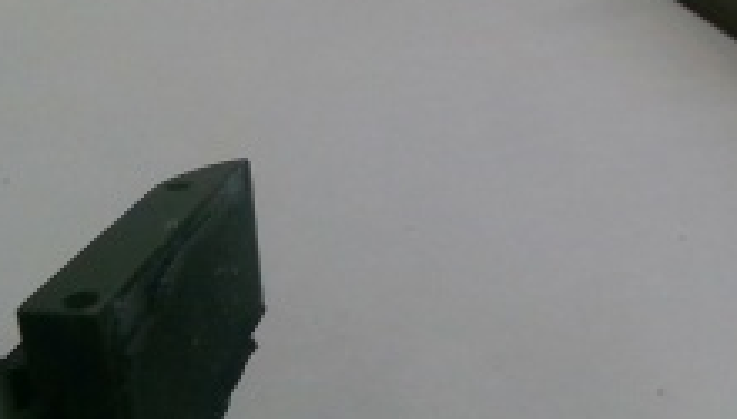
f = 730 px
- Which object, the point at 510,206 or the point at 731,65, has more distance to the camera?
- The point at 731,65.
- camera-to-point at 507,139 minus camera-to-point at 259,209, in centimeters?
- 3.4 centimeters.
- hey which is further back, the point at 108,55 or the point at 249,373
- The point at 108,55.
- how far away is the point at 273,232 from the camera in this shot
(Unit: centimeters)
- 18.3 centimeters.
